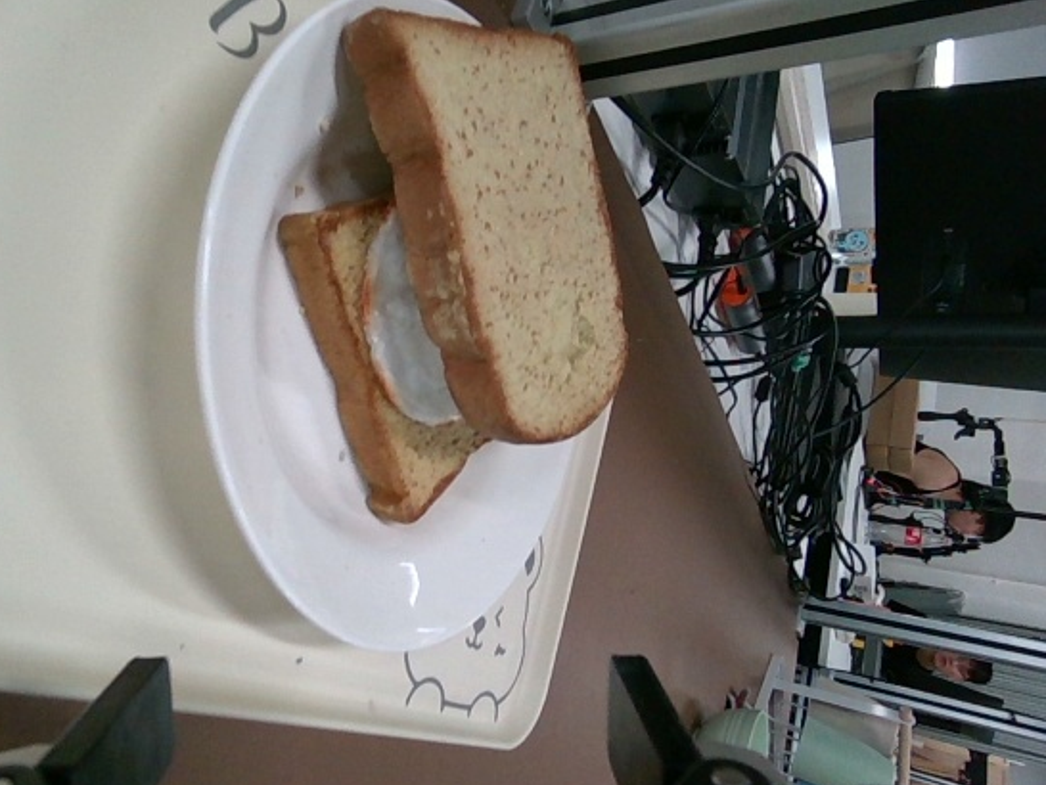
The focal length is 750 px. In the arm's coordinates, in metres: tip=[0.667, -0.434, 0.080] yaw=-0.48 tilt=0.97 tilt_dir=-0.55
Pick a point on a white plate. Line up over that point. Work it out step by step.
White plate: at (324, 537)
Spot straight below the gripper: (171, 591)
Gap right in the picture ≈ 0.050 m
Gap up in the picture ≈ 0.004 m
Picture right, in the arm's axes = (cos(yaw), sin(yaw)) = (cos(-0.48), sin(-0.48)) = (0.887, -0.462)
Picture up, in the arm's axes = (-sin(yaw), cos(yaw)) = (0.462, 0.887)
Move = gap right * picture right + gap up * picture up = 0.050 * (0.887, -0.462) + 0.004 * (0.462, 0.887) = (0.046, -0.020) m
Goal = tip + move = (0.667, -0.434) + (0.046, -0.020) = (0.713, -0.454) m
Length of the move = sqrt(0.046^2 + (-0.020)^2) = 0.050 m
Lined up before moving (within 0.02 m)? 0.050 >= 0.02, so no
